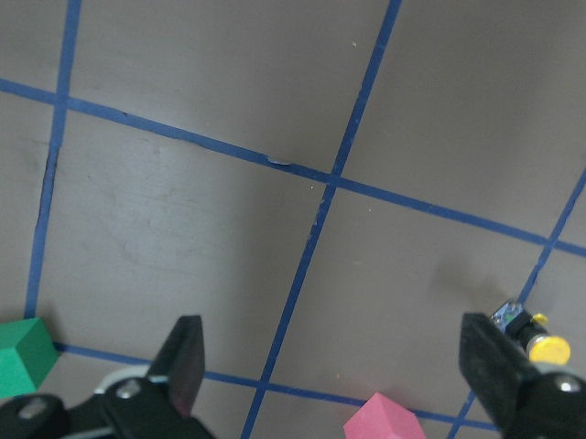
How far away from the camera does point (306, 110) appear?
0.372 m

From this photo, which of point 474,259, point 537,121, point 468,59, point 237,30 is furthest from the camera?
point 474,259

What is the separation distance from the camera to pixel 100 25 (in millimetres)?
335

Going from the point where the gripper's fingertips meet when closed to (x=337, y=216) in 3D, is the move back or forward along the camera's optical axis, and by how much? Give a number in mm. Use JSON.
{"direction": "forward", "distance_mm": 248}

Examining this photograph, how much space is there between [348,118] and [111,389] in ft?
1.048

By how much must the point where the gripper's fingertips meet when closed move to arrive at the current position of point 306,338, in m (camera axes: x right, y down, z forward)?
(-0.005, 0.087, 0.288)

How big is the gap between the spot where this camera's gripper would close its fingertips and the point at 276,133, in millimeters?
247

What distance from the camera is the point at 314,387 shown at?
18.43 inches

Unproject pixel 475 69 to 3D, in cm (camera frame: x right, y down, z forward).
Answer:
(15.4, -13.1, 37.5)

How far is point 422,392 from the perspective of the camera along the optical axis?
0.486m

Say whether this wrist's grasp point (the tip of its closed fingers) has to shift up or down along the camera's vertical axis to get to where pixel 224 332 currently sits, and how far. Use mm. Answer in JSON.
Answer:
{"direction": "down", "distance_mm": 77}

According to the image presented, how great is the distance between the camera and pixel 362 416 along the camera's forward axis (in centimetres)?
47.3

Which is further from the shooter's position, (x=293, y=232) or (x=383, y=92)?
(x=293, y=232)

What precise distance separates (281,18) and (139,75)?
0.408 ft

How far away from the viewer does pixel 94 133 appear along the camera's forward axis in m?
0.361

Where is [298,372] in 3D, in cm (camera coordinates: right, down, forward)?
(-0.2, 16.6, 46.0)

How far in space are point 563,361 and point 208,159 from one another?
0.375 m

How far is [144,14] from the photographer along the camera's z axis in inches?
13.22

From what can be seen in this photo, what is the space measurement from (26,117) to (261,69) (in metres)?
0.198

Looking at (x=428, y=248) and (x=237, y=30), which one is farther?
(x=428, y=248)

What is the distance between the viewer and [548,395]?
9.4cm

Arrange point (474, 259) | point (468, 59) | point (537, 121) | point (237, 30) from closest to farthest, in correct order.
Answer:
1. point (237, 30)
2. point (468, 59)
3. point (537, 121)
4. point (474, 259)

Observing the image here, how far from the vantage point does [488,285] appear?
0.449 meters

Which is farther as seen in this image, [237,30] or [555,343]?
[555,343]

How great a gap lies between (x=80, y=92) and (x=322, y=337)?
12.63 inches

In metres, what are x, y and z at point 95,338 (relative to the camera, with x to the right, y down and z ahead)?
(-0.203, 0.119, 0.423)

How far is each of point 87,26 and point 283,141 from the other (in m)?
0.178
